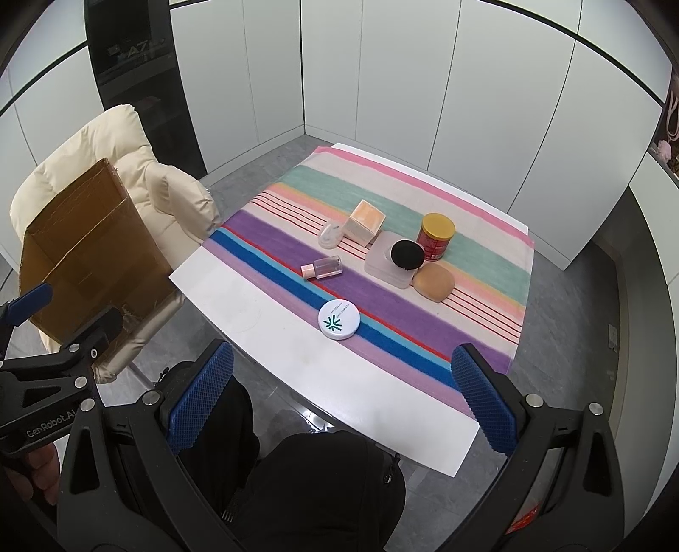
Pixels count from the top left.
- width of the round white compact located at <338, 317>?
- about 5.5 cm
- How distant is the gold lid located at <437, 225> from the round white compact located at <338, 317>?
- about 21.2 cm
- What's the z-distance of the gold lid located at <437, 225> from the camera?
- about 39.3 cm
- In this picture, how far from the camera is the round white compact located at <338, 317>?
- about 34.6 cm
